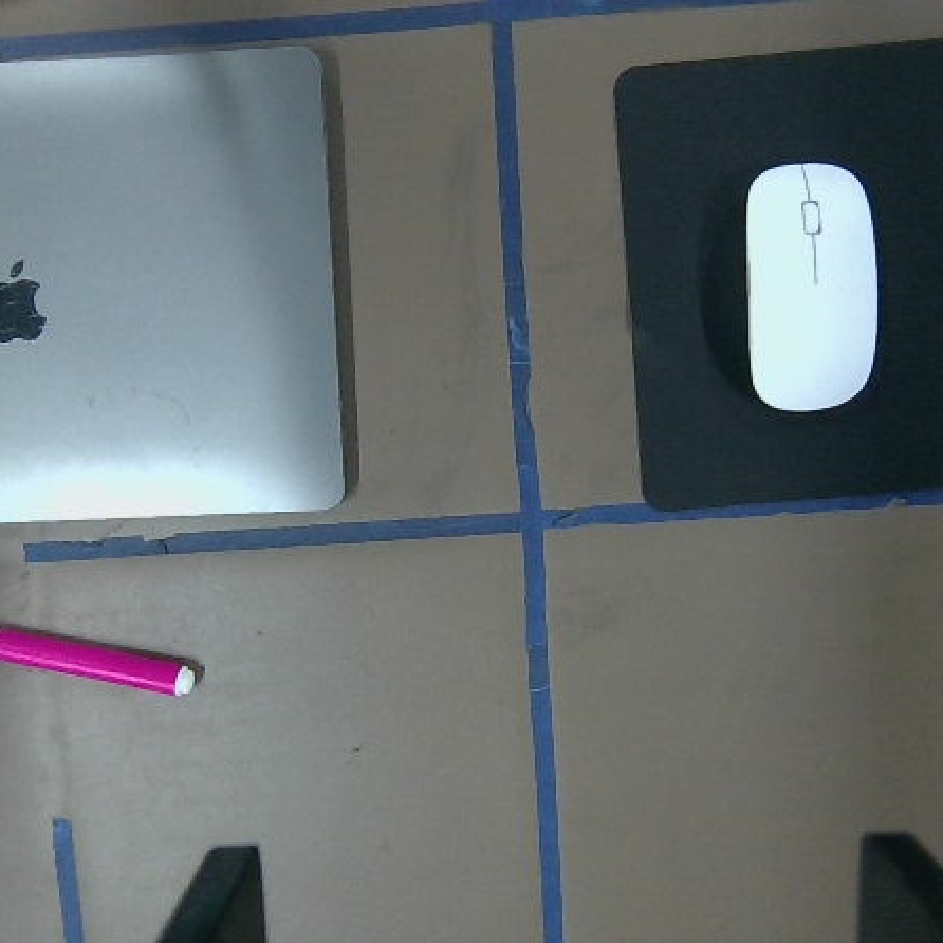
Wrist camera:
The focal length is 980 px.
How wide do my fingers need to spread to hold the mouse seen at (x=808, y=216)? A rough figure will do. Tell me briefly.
The mouse seen at (x=808, y=216): about 59 millimetres.
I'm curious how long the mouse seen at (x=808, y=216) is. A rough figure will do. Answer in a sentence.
I make the mouse seen at (x=808, y=216) about 114 millimetres.
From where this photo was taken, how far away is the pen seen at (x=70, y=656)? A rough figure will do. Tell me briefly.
481 millimetres or so.
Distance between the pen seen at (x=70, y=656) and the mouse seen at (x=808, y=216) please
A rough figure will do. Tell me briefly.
409 millimetres or so.
